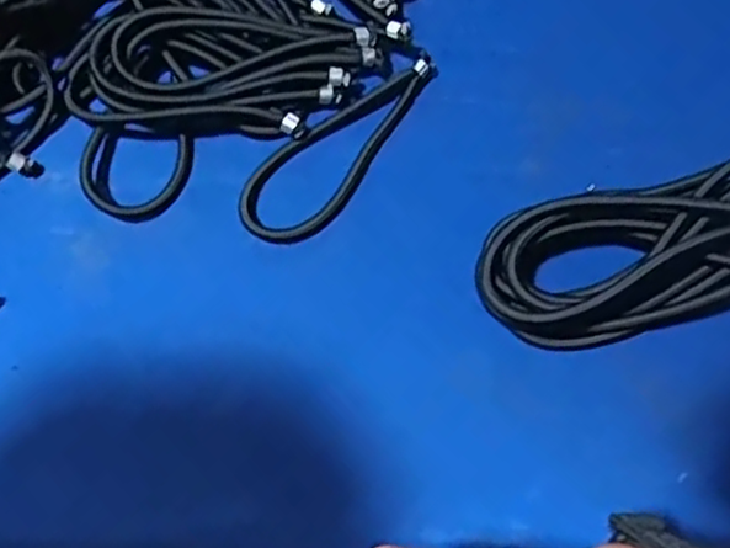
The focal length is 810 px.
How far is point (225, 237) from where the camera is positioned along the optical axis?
1.621 ft

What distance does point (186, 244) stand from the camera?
49.1cm

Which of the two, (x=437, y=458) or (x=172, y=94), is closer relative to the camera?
(x=437, y=458)

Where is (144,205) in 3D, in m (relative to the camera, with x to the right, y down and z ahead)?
(-0.139, -0.044, 0.504)

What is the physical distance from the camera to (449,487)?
1.439 ft

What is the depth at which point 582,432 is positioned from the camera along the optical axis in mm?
452

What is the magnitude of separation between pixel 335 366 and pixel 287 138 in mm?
162

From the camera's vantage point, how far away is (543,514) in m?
0.432

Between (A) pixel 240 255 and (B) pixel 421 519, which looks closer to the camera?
(B) pixel 421 519

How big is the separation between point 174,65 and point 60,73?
0.076m

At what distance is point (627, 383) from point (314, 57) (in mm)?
290

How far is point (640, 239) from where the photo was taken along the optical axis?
0.487 meters

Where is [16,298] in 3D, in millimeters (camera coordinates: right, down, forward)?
(-210, 15, 478)

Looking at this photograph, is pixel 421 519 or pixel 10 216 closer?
pixel 421 519

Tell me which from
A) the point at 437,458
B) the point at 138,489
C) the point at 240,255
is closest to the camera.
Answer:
the point at 138,489

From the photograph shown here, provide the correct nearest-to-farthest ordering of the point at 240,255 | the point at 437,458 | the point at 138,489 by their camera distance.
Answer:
1. the point at 138,489
2. the point at 437,458
3. the point at 240,255

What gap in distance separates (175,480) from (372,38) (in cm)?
31.5

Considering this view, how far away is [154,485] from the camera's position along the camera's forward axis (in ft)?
1.323

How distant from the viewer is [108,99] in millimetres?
525

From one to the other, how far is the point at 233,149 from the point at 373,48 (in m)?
0.118

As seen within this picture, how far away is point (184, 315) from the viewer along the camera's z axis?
18.47 inches

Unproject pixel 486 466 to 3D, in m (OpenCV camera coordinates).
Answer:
(0.066, 0.104, 0.445)

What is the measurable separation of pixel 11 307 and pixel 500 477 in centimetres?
30.0
